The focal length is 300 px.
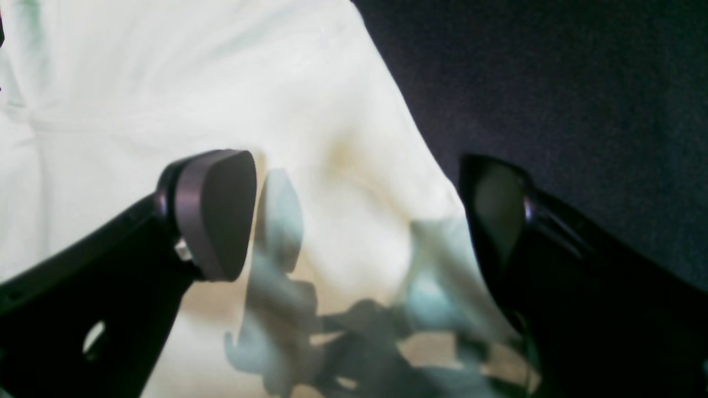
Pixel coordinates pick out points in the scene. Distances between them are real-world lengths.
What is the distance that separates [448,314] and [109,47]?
7.40 inches

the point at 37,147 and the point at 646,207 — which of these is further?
the point at 37,147

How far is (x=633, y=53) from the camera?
97 millimetres

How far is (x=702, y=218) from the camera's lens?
9.4cm

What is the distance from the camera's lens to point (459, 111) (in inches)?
4.30

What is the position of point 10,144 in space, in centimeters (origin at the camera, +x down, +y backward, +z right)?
(-2.9, -15.7, -18.2)

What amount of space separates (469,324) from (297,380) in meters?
0.062

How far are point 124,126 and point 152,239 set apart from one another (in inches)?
3.74

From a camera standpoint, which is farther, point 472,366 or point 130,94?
point 130,94

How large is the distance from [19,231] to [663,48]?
257mm

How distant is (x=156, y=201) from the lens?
66 millimetres

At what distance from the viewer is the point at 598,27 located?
0.099 meters

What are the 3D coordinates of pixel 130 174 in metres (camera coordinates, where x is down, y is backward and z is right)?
(-0.010, -0.120, -0.089)

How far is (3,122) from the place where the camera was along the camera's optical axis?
15.9cm

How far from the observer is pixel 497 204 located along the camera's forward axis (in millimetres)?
76

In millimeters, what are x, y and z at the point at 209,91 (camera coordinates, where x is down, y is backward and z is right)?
(-47, -132, -63)

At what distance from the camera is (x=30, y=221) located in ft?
0.427

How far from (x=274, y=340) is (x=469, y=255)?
0.072m

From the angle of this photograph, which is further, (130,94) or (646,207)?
(130,94)

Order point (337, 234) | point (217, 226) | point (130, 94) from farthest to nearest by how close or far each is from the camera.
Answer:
point (130, 94) > point (337, 234) > point (217, 226)

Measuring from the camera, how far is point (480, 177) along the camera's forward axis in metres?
0.085

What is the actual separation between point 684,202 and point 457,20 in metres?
0.095

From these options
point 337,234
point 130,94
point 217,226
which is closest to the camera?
point 217,226
